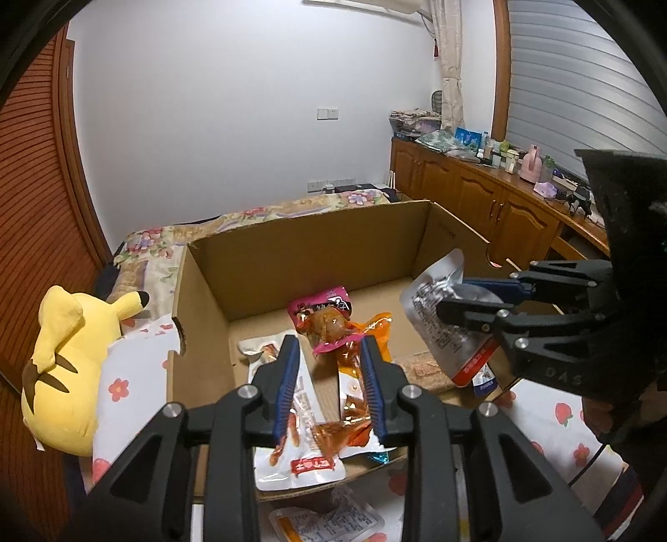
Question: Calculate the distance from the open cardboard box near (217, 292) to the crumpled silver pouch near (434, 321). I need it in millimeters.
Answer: 237 millimeters.

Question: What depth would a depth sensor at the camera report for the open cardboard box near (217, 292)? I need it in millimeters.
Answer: 283 millimeters.

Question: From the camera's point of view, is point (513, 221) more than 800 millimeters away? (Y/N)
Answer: Y.

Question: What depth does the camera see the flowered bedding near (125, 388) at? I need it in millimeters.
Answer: 221 millimeters.

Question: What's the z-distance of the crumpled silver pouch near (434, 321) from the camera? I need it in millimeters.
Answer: 175 millimeters.

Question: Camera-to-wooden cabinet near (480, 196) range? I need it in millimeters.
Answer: 1309 millimeters.

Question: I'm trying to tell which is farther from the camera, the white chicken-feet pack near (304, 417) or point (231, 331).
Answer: Point (231, 331).

